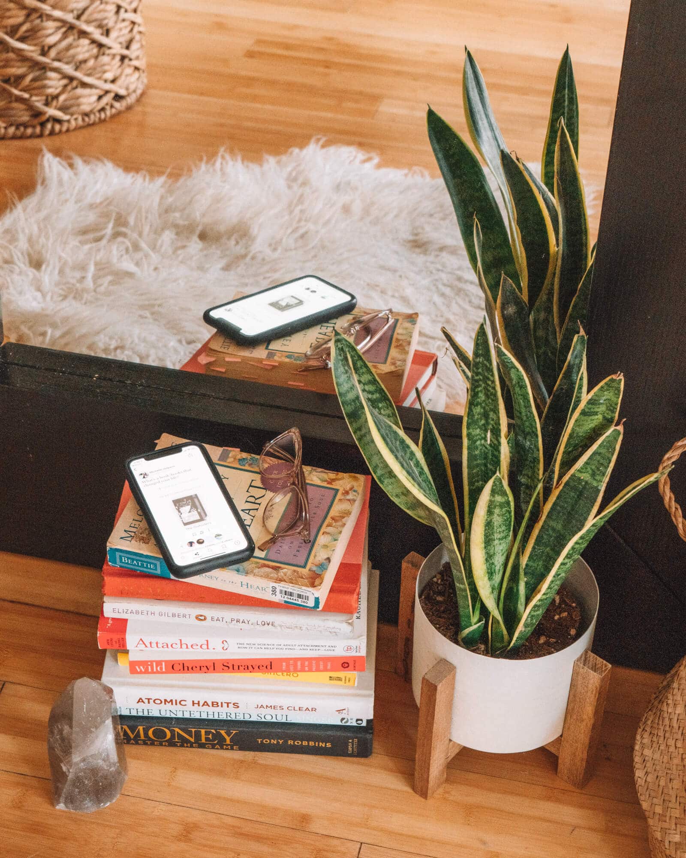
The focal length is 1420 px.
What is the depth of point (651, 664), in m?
1.334
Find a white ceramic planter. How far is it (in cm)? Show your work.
Position in the image: (503, 683)
Edges: (412, 676), (570, 676)
Apparent size = 570 - 412 = 158 px
Real size ~ 13.0 cm
Depth = focal length * real size / apparent size = 1420 * 13.0 / 158 = 116.8 cm
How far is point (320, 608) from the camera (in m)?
1.170
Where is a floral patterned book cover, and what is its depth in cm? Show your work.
Position in the image: (274, 563)
Edges: (107, 542), (351, 529)
Apparent size = sqrt((351 - 107)**2 + (542 - 529)**2) = 244 px
Real size ~ 20.5 cm
Depth = focal length * real size / apparent size = 1420 * 20.5 / 244 = 119.3 cm
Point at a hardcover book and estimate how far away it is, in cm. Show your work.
Position in the image: (248, 691)
Edges: (117, 699), (372, 684)
Apparent size = sqrt((372 - 117)**2 + (699 - 684)**2) = 255 px
Real size ~ 22.1 cm
Depth = focal length * real size / apparent size = 1420 * 22.1 / 255 = 123.1 cm
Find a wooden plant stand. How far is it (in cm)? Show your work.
Position in the image: (441, 706)
Edges: (395, 672), (599, 740)
Apparent size = sqrt((599 - 395)**2 + (740 - 672)**2) = 215 px
Real size ~ 18.1 cm
Depth = focal length * real size / apparent size = 1420 * 18.1 / 215 = 119.5 cm
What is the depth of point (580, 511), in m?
1.089
